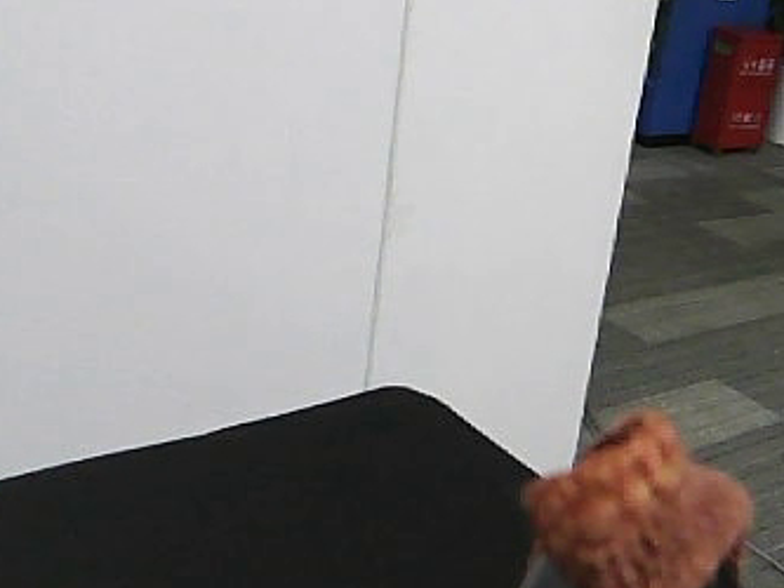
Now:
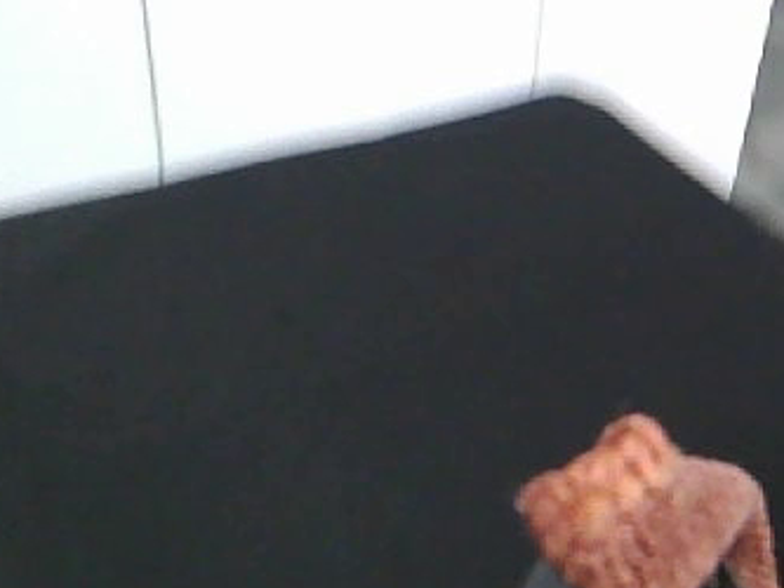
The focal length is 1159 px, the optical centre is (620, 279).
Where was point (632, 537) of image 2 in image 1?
moved
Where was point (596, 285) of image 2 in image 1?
out of view
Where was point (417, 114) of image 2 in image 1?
[246, 413]
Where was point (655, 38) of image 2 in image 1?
[491, 335]
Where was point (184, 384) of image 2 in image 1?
out of view
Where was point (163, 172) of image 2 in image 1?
out of view
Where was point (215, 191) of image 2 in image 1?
[19, 501]
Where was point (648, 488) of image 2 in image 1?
moved
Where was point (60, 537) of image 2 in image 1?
out of view
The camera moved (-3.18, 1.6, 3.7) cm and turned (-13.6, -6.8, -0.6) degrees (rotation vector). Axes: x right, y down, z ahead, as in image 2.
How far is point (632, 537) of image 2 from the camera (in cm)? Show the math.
In image 1: it moved, so can't triangulate
Estimated depth ≈ 9.7 cm
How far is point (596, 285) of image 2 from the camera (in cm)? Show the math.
In image 1: out of view, so can't triangulate
Estimated depth ≈ 96.8 cm
